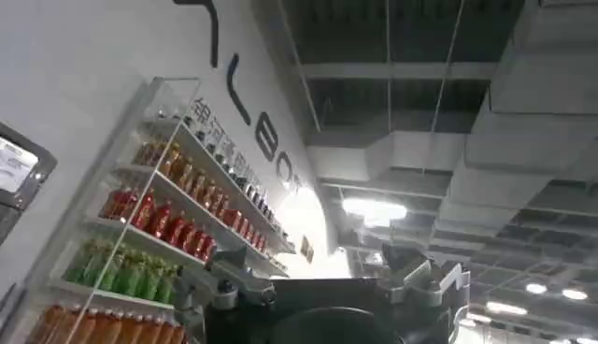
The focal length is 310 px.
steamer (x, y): no steamer in view
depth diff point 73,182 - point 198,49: -0.81 m
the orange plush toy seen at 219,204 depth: not in the image
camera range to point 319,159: 5.28 m
